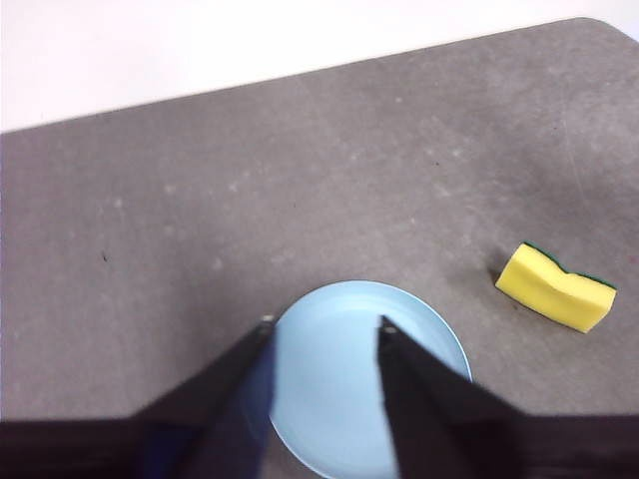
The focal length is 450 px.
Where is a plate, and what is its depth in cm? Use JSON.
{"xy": [345, 375], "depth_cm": 45.7}
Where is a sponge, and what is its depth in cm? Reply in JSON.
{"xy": [556, 290], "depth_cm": 48.0}
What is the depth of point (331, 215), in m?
0.600
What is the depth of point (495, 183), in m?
0.659
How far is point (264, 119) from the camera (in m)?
0.720
